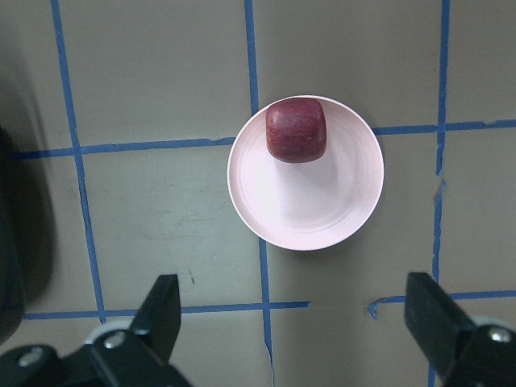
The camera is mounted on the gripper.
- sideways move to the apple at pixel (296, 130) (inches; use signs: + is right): 0.7
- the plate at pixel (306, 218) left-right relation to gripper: right
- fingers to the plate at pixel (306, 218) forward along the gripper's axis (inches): 13.4
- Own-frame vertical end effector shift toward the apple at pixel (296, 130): up
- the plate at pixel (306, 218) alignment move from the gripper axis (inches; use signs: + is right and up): (1.5, -2.7)
